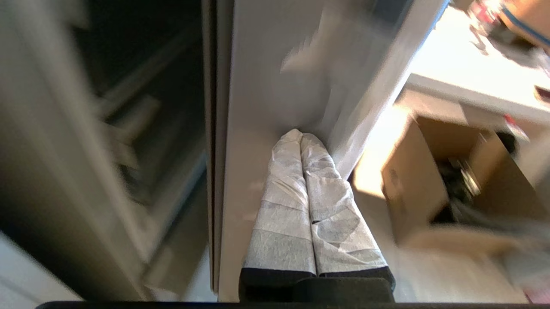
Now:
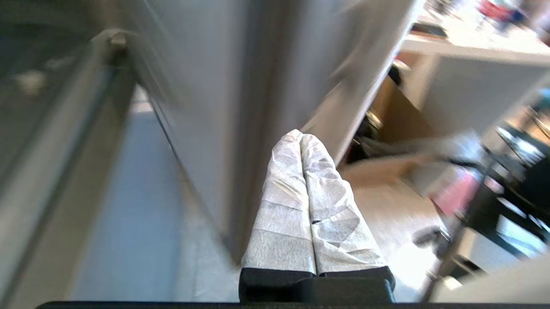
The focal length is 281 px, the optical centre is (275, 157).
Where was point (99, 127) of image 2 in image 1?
hidden
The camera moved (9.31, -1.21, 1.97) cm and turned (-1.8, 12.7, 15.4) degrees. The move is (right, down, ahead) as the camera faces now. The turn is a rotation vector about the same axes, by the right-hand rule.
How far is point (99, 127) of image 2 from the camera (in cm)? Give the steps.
In image 1: hidden, so can't triangulate
Depth by eye ≈ 49.8 cm
